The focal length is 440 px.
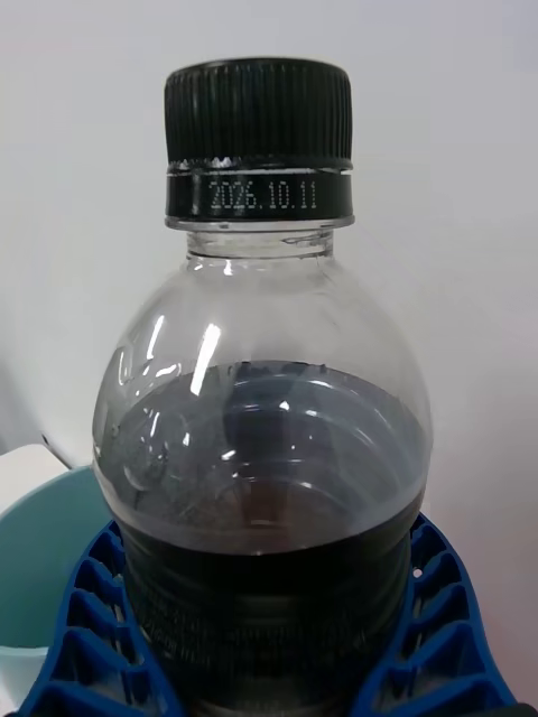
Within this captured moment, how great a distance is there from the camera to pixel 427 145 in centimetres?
15.8

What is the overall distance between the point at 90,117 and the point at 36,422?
603 millimetres

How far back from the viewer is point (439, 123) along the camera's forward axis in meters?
0.153

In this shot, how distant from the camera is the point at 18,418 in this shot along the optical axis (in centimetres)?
82.3

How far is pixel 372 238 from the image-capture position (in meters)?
0.188

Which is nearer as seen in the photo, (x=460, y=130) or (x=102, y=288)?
(x=460, y=130)

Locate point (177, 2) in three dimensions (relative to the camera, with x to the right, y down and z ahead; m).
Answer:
(-0.041, -0.168, 0.204)

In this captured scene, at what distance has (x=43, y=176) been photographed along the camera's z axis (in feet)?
1.231

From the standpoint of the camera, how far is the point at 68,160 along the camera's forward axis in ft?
1.087

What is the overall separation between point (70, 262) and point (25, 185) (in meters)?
0.090

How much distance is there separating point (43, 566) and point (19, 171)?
348mm

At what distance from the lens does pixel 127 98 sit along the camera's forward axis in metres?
0.255

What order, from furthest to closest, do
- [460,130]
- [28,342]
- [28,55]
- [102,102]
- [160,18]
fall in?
[28,342] → [28,55] → [102,102] → [160,18] → [460,130]

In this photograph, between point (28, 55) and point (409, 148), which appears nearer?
point (409, 148)

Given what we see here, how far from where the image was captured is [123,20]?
0.764 ft

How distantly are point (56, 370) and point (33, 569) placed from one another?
293mm

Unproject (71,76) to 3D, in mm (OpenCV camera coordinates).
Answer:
(-128, -189, 288)
